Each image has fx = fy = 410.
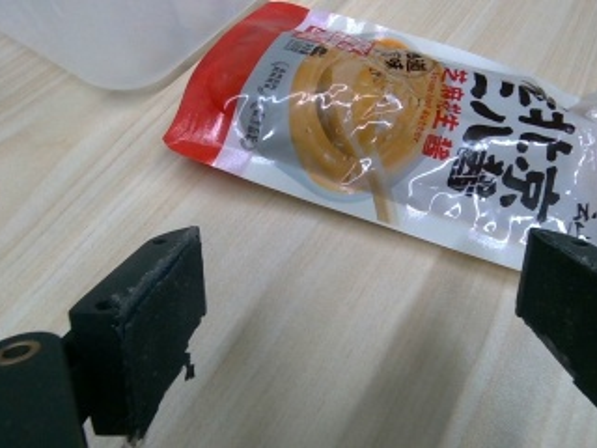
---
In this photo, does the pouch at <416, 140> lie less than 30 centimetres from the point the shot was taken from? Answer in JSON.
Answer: {"answer": true}
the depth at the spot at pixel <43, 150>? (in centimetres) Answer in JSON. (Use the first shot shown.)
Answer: {"answer_cm": 15.2}
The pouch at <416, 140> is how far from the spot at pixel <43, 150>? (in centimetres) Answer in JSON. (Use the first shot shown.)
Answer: {"answer_cm": 13.2}
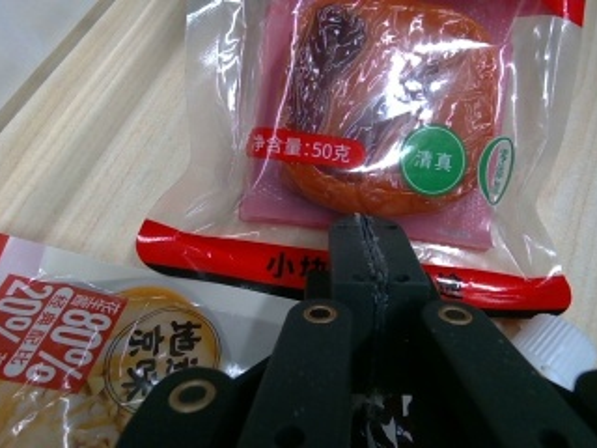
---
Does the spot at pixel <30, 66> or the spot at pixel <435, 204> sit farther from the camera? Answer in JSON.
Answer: {"answer": "spot at pixel <30, 66>"}
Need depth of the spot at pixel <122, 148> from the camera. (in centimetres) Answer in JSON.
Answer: {"answer_cm": 12.5}
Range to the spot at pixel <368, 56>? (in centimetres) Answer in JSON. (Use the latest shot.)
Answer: {"answer_cm": 9.6}
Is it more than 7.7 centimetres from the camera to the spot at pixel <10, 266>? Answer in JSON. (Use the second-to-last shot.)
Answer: {"answer": true}
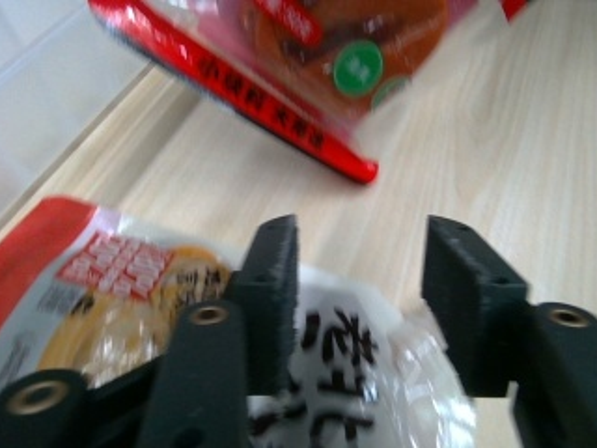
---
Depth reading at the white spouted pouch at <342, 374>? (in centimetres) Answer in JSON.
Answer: {"answer_cm": 12.1}
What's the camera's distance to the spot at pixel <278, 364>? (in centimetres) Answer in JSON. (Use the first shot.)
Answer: {"answer_cm": 11.5}
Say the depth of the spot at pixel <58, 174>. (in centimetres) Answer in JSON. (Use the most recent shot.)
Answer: {"answer_cm": 16.7}
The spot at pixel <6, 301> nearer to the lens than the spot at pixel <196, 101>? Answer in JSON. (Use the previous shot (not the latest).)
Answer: {"answer": true}
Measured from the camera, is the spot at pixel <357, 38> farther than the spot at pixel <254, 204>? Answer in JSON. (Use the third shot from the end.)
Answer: {"answer": true}
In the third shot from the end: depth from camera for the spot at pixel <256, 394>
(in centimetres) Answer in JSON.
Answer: {"answer_cm": 11.2}
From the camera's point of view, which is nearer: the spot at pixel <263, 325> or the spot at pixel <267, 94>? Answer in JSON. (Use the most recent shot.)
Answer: {"answer": "spot at pixel <263, 325>"}
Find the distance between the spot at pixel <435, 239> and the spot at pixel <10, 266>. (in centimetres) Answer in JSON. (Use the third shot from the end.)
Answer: {"answer_cm": 13.4}
